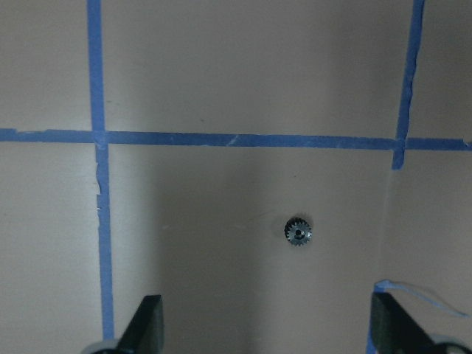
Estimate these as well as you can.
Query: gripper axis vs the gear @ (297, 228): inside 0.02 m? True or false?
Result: false
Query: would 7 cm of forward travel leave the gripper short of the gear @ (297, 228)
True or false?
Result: true
